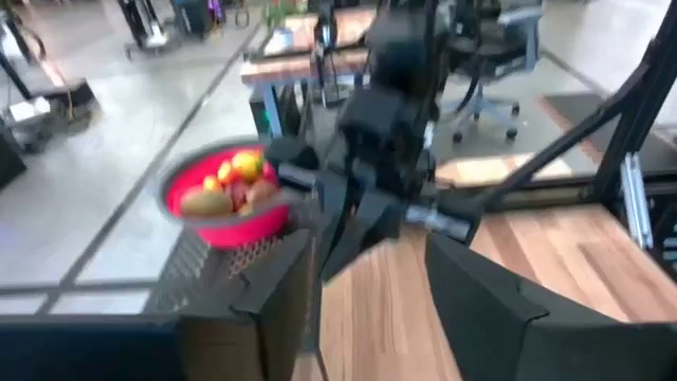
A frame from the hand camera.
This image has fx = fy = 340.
Query: Give me the side offset to the bowl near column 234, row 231, measured from the fingertips. Report lengths in centimeters. Digits only. Positive means left.
Result: 14.7
Query: How far does the TCP still need to travel forward to reach the level of the bowl? Report lengths in centimeters. Digits only.
Result: 29.7
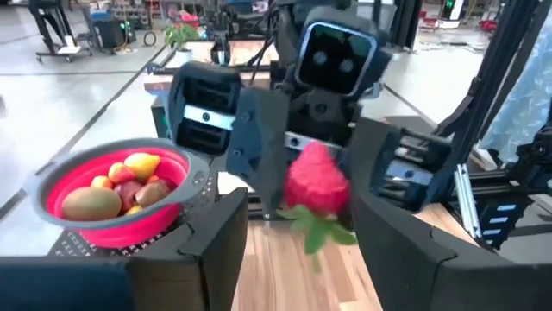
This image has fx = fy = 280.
Query: Give me the side offset to the toy strawberry, measured from the fingertips. Report lengths in centimeters. Digits only. Count left as positive.
Result: -0.7
Query: How far does the TCP still need to travel forward to reach the level of the toy strawberry? Report lengths in centimeters. Digits only.
Result: 1.2
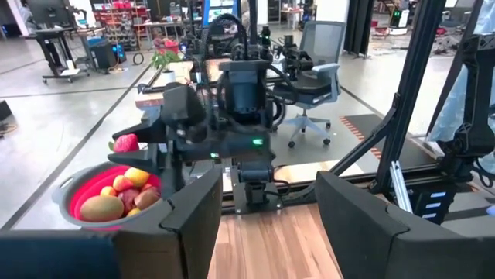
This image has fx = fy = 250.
Query: Give me the side offset to the red toy strawberry near column 126, row 144, measured from the fingertips. Report lengths in centimeters. Digits only. Positive means left.
Result: 17.6
Query: How far does the TCP still need to travel forward to reach the level of the red toy strawberry near column 126, row 144? Report lengths in centimeters. Digits only.
Result: 21.7
